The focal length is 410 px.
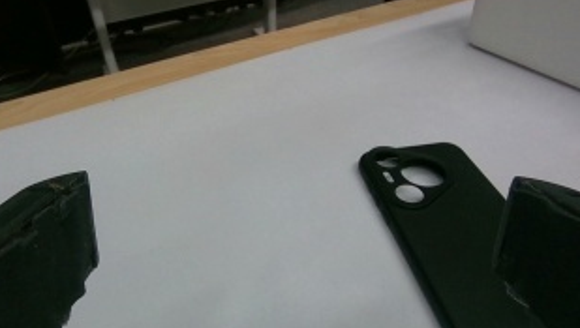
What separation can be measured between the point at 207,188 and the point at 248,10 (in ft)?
7.243

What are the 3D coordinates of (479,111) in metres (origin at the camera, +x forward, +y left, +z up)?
(0.361, -0.161, 0.045)

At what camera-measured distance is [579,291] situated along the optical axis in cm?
7.4

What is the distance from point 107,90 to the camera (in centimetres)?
41.7

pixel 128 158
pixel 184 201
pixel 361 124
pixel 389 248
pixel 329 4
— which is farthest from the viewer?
pixel 329 4

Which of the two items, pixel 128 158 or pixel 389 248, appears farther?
pixel 128 158

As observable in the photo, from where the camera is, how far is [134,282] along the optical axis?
217 mm

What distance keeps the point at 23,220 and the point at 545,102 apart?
0.412 metres

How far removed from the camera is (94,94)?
0.409 m

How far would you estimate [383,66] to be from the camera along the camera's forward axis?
0.425 m

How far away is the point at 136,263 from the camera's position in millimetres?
226

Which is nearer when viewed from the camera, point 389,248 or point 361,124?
point 389,248

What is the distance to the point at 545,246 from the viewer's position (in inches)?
3.16

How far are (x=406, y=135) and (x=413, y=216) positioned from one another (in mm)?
99

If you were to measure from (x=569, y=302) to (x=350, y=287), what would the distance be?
151 mm

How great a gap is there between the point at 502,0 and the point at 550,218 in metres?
0.402

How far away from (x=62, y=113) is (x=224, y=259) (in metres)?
0.226

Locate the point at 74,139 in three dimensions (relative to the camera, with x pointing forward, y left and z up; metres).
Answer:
(0.318, 0.176, 0.020)

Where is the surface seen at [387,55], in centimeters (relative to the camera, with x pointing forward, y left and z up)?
(44.6, -10.3, 11.6)

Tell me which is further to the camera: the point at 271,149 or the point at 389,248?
the point at 271,149

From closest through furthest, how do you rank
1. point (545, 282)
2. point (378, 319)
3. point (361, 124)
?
point (545, 282), point (378, 319), point (361, 124)

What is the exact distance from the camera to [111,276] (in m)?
0.219

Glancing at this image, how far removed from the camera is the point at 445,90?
387mm
